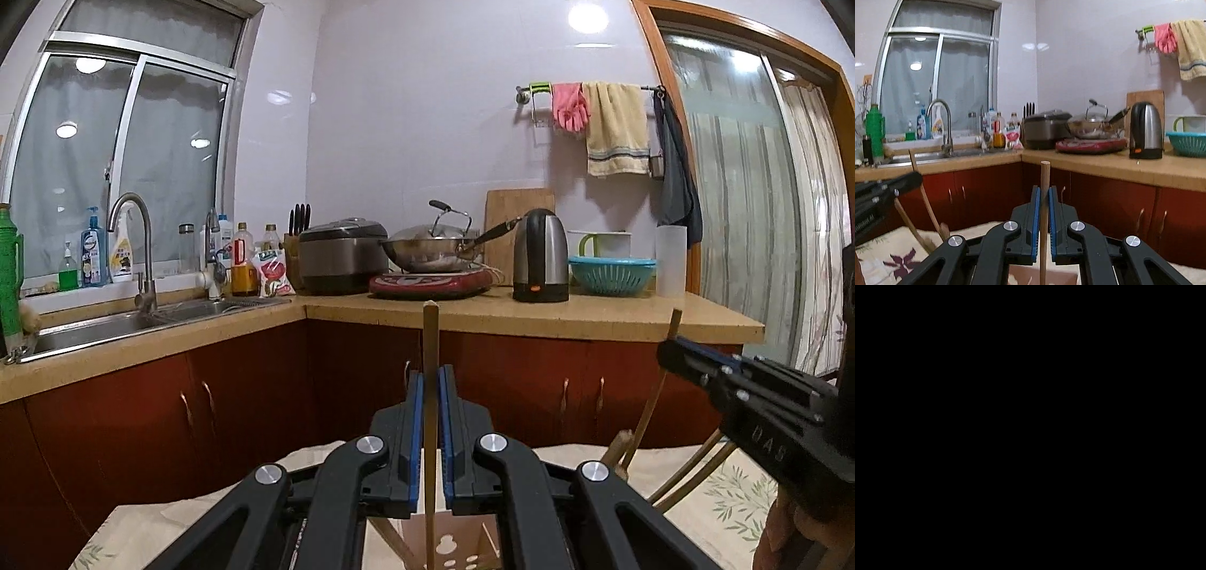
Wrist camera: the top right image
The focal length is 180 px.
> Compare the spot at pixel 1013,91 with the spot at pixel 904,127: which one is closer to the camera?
the spot at pixel 904,127
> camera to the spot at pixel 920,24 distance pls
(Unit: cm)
122 cm
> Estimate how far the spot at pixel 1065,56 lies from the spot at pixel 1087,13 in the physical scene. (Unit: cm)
45 cm
